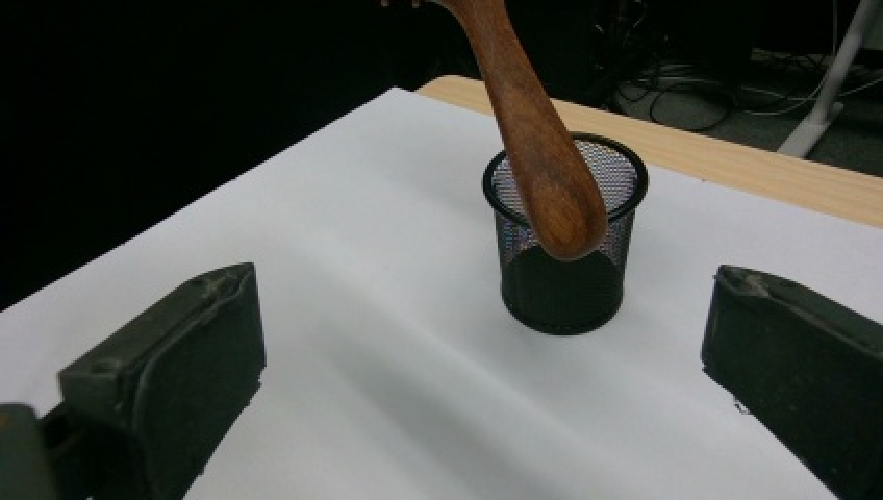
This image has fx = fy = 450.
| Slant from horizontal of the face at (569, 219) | 58 degrees |
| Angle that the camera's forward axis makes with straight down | 46 degrees |
